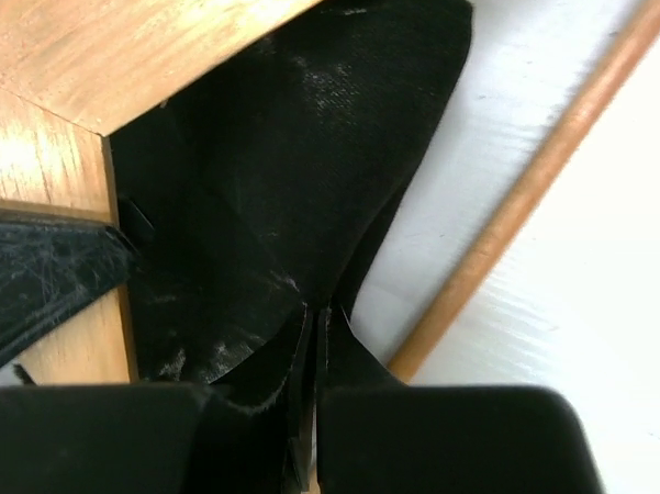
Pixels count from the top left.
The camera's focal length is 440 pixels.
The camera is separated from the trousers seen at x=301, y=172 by 0.16m.
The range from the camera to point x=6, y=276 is 0.09m.
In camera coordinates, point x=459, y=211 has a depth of 0.15m.
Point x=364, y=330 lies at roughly 0.16m from the camera.
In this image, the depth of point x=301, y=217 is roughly 0.16m.
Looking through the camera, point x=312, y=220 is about 0.16m away.
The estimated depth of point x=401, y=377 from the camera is 0.15m.
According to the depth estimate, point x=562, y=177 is 0.14m from the camera.
